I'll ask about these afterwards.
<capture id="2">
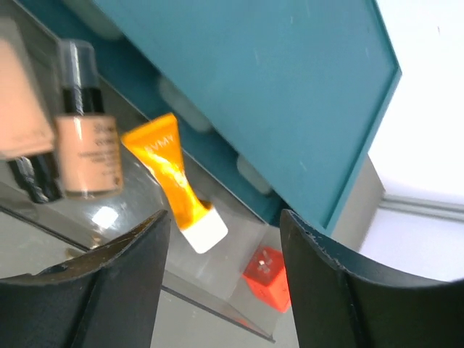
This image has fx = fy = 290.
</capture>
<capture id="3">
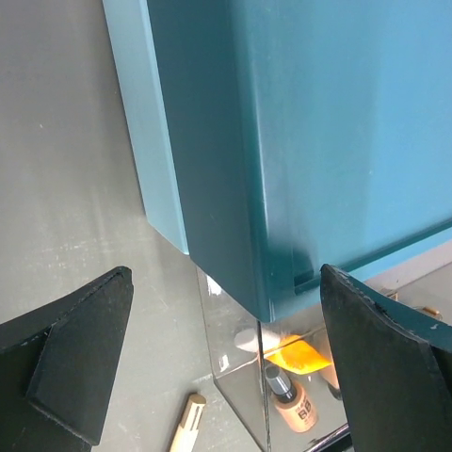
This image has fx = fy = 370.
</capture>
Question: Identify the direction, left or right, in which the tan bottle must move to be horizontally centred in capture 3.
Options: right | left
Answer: left

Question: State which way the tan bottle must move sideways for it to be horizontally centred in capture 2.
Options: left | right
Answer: right

